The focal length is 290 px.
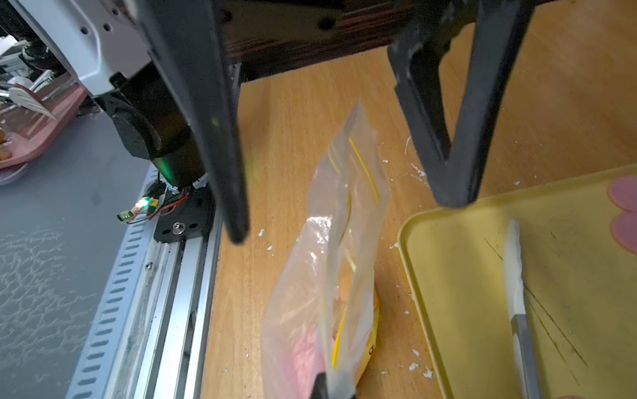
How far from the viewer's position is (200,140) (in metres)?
0.074

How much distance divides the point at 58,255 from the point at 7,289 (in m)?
0.063

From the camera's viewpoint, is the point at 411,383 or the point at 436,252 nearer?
the point at 411,383

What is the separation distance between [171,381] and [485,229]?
0.326 metres

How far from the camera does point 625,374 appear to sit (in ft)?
0.632

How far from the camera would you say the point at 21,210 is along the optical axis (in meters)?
0.466

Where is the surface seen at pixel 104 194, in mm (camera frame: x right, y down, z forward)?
(-324, -6, 450)

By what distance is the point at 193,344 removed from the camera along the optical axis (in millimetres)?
274

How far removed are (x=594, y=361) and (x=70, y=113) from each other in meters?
0.840

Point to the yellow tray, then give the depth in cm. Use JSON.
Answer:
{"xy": [580, 323], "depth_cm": 21.8}

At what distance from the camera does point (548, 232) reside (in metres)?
0.268

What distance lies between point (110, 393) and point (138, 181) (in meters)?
0.281

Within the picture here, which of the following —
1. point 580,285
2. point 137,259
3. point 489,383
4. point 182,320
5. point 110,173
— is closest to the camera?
point 489,383

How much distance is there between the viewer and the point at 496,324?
0.754 feet

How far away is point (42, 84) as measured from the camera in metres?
0.652

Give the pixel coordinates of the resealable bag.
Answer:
(323,256)

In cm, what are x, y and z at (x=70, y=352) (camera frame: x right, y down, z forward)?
(-25.4, 14.7, 29.5)

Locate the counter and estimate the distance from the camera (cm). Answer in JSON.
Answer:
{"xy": [296, 99], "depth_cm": 50.7}

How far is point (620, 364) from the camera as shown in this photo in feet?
0.645

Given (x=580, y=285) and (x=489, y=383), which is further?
(x=580, y=285)
